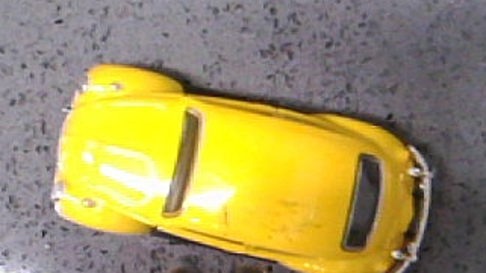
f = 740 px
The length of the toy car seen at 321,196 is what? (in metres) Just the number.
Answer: 0.112
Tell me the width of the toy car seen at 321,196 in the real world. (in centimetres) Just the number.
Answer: 4.2
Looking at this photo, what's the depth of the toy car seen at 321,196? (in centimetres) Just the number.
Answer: 19.7
